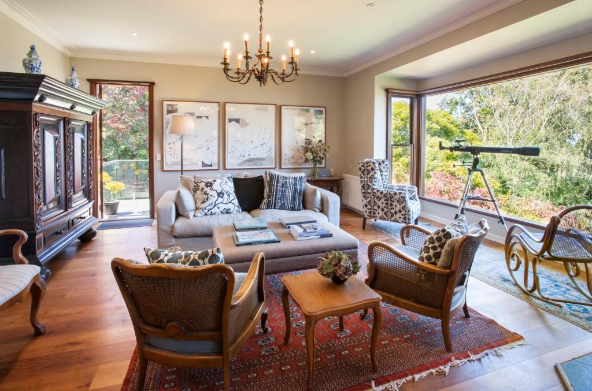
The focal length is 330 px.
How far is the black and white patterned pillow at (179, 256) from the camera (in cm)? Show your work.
Edges: (145, 256), (224, 257)
Actual size ~ 38.2 cm
Size in the image = sqrt((224 - 145)**2 + (257 - 256)**2) = 79 px
Depth = focal length * actual size / size in the image = 330 * 38.2 / 79 = 159.6 cm
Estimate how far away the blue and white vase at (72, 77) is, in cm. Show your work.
Edges: (72, 65), (72, 87)
Actual size ~ 25.6 cm
Size in the image = 87 - 65 = 22 px
Depth = focal length * actual size / size in the image = 330 * 25.6 / 22 = 384.0 cm
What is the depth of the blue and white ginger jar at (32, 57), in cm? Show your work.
Edges: (32, 44), (32, 74)
Actual size ~ 27.0 cm
Size in the image = 74 - 44 = 30 px
Depth = focal length * actual size / size in the image = 330 * 27.0 / 30 = 297.0 cm
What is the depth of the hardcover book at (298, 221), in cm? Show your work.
Edges: (280, 223), (316, 219)
Actual size ~ 35.8 cm
Size in the image = sqrt((316 - 280)**2 + (223 - 219)**2) = 36 px
Depth = focal length * actual size / size in the image = 330 * 35.8 / 36 = 328.2 cm
